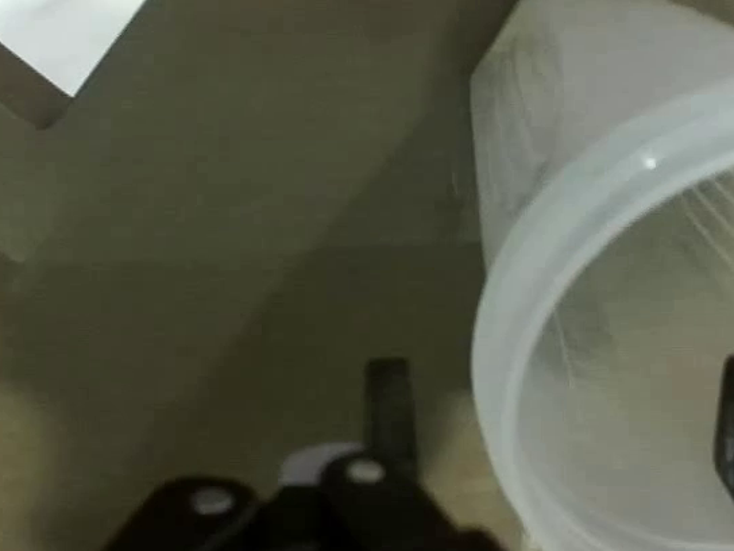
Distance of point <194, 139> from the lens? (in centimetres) 31.8
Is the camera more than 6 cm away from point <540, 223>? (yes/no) Yes.
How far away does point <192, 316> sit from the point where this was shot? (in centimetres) 34.5
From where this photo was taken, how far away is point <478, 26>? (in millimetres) 301
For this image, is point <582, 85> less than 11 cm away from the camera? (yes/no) No.
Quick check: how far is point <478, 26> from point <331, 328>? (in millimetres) 113
